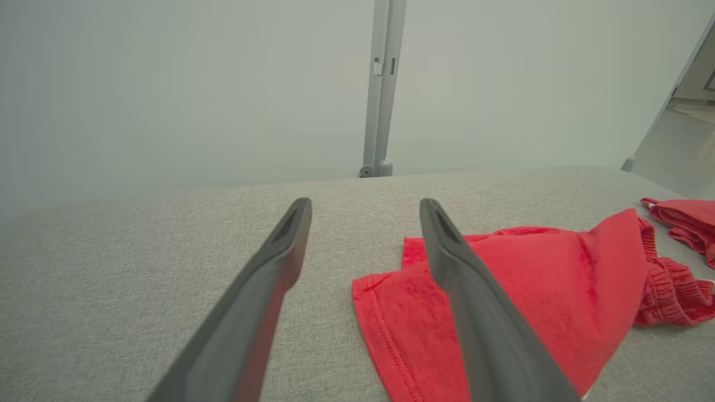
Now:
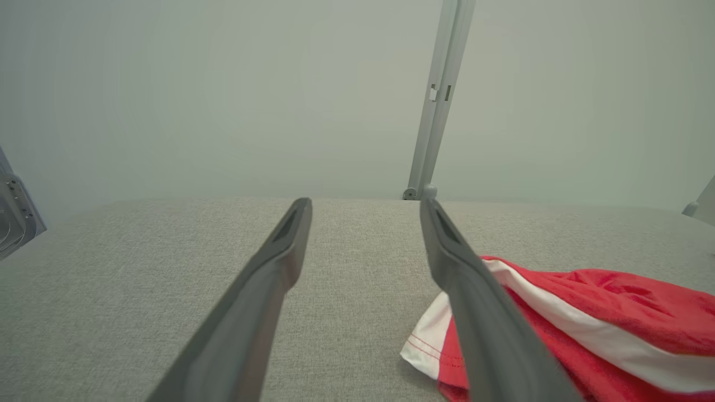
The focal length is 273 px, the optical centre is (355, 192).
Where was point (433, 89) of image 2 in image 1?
[377, 63]
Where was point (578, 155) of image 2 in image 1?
[523, 120]
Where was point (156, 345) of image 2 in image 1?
[75, 353]
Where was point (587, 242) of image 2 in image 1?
[521, 203]
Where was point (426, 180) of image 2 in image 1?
[381, 156]
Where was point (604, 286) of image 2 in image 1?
[530, 242]
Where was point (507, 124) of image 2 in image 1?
[454, 94]
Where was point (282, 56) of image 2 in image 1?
[212, 36]
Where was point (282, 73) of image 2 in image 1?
[215, 55]
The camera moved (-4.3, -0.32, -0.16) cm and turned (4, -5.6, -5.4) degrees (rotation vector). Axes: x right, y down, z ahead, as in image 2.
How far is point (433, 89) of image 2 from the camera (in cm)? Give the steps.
Match in image 1: (377, 63)
Lens distortion: small
Corrected for the turn = (377, 63) rotated by (-4, 5.6, 5.4) degrees = (414, 88)
Parallax in x = 414 - 433 = -19 px
Pixels from centre = 414 - 355 = 59 px
Depth = (focal length × move right - pixels from centre × move ahead) / parallax = (273 × (-4.3) - 59 × (-0.16)) / (-19) = (-1173.9 - (-9.44)) / (-19) = -1164.46 / (-19) = 61.3 cm
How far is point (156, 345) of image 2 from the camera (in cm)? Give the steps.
Match in image 1: (75, 353)
Lens distortion: too large to triangulate
Estimated depth ≈ 18.8 cm
